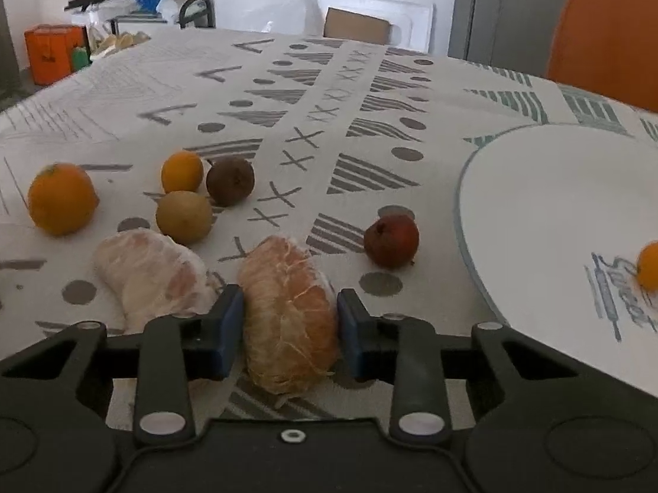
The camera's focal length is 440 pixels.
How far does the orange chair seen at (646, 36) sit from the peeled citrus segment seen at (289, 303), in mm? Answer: 706
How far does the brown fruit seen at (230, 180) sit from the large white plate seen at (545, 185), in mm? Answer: 170
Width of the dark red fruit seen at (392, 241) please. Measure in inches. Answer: 1.0
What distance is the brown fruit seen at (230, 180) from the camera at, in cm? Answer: 22.8
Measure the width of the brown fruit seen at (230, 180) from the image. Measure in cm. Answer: 2.6
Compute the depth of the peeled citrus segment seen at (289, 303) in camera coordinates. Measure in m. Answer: 0.126
